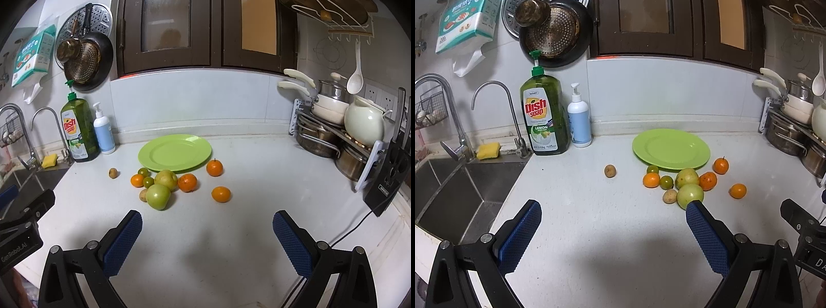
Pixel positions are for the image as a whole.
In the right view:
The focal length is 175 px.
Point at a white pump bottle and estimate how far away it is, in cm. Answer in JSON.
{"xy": [579, 122], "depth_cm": 47.4}
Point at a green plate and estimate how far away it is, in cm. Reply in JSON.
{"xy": [671, 149], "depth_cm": 48.0}
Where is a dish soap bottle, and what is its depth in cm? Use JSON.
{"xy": [544, 117], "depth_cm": 42.7}
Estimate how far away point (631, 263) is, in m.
0.217
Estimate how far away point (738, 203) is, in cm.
29.0
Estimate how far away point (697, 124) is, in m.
0.572
